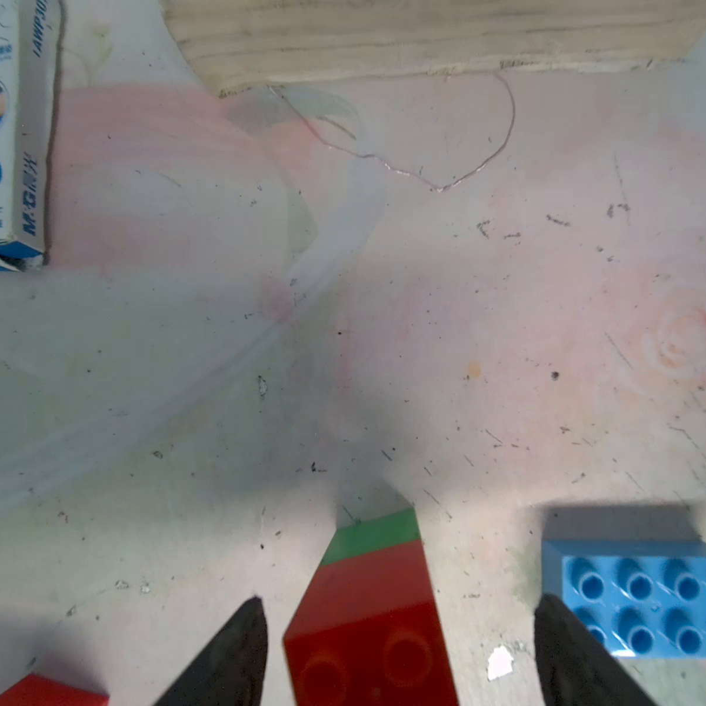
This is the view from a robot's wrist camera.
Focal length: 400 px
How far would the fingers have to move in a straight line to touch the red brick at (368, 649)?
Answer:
2.0 centimeters
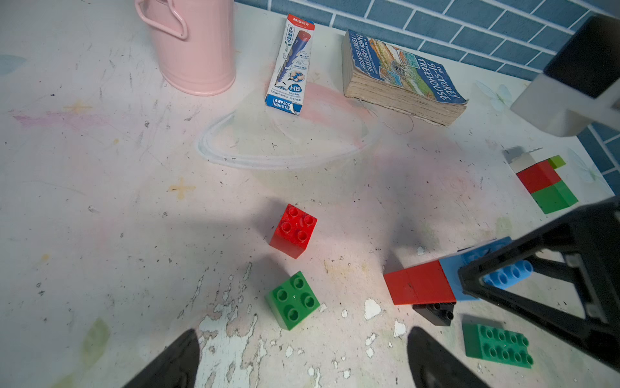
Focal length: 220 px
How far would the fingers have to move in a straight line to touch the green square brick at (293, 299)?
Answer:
8.5 centimeters
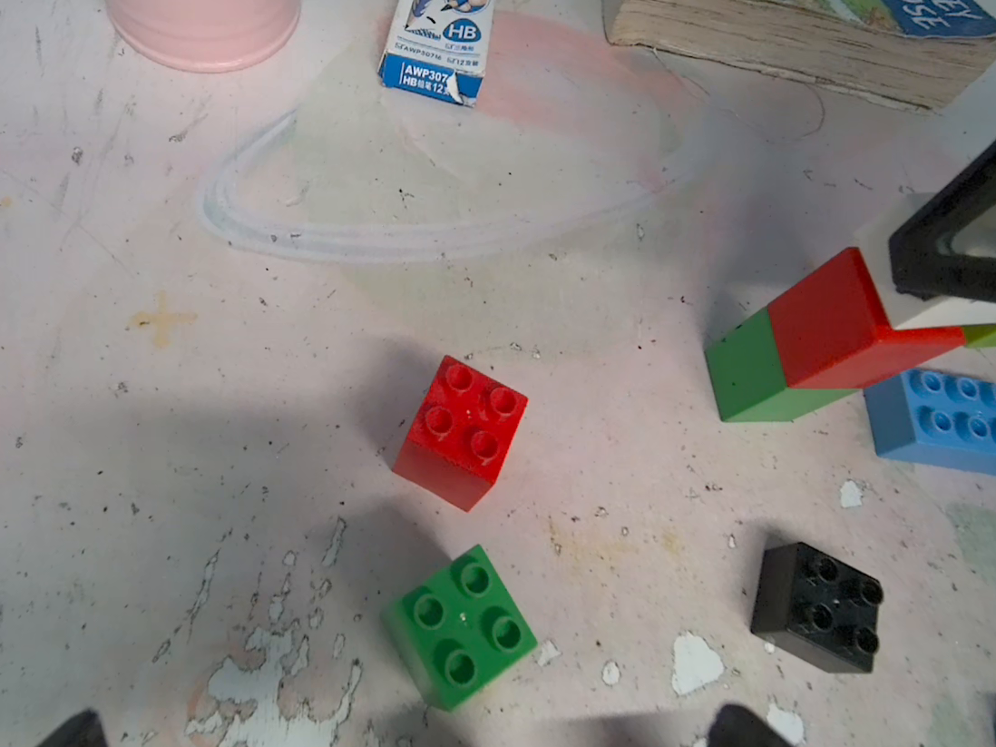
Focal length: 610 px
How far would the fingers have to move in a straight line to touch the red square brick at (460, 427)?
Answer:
11.1 centimeters
